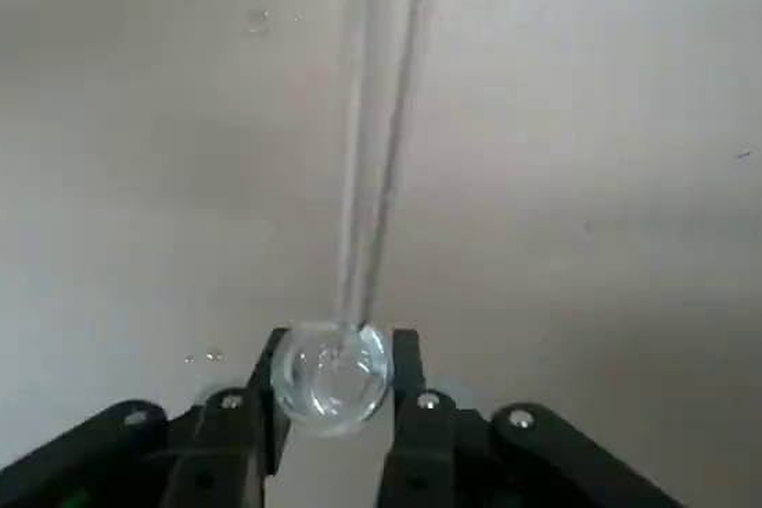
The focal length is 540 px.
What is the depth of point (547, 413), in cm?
10.3
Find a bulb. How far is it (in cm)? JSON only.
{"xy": [331, 368], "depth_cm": 13.7}
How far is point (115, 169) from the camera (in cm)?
30.5
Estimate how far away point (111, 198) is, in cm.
30.2
